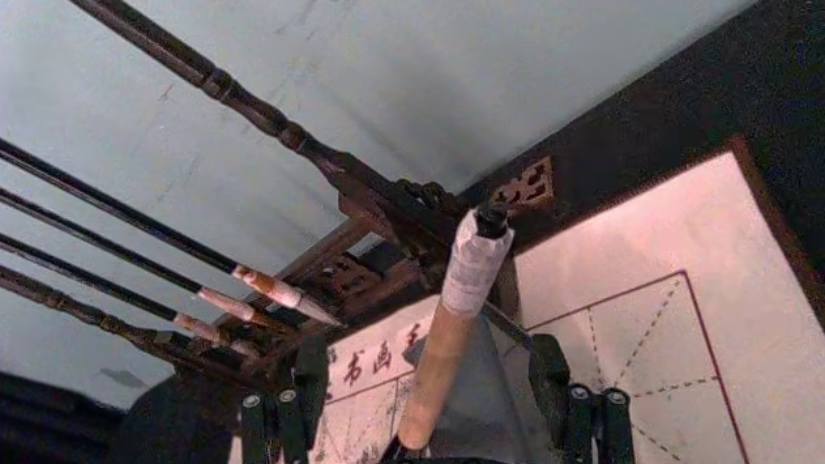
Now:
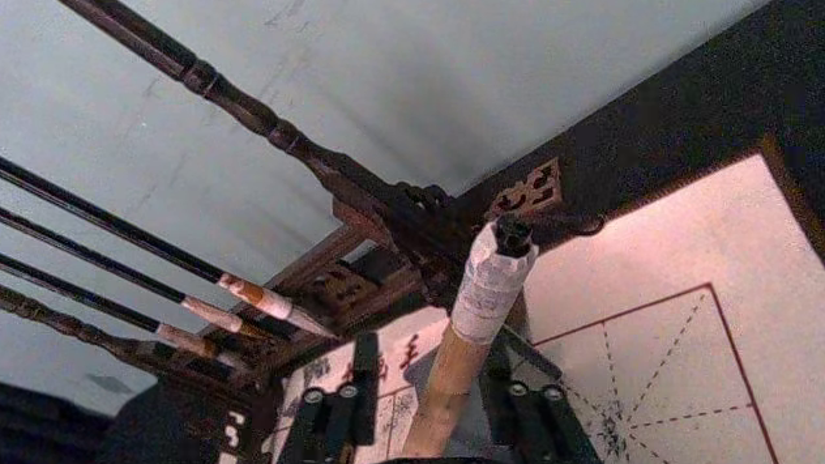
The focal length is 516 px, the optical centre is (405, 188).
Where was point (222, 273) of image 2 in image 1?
[236, 265]
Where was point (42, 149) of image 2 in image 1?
[64, 151]
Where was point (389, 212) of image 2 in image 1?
[391, 207]
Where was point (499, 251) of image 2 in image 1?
[479, 233]
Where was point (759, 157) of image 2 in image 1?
[730, 154]
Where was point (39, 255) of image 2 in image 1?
[59, 252]
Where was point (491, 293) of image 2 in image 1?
[473, 270]
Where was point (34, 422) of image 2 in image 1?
[51, 415]
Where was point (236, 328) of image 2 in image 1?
[249, 317]
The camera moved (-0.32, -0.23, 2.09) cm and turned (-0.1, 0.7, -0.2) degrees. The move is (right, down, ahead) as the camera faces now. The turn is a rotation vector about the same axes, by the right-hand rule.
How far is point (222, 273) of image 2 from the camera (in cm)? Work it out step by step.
Same point in image 1: (236, 265)
Lens distortion: small
Corrected for the turn = (236, 265) rotated by (0.1, -0.7, 0.2) degrees = (229, 264)
Shift in y = 264 - 273 = -9 px, too small to triangulate
Estimated depth ≈ 28.0 cm
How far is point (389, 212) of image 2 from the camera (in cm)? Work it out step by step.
Same point in image 1: (391, 207)
Lens distortion: small
Corrected for the turn = (391, 207) rotated by (0.1, -0.7, 0.2) degrees = (385, 206)
Shift in y = 206 - 212 = -6 px, too small to triangulate
Estimated depth ≈ 24.4 cm
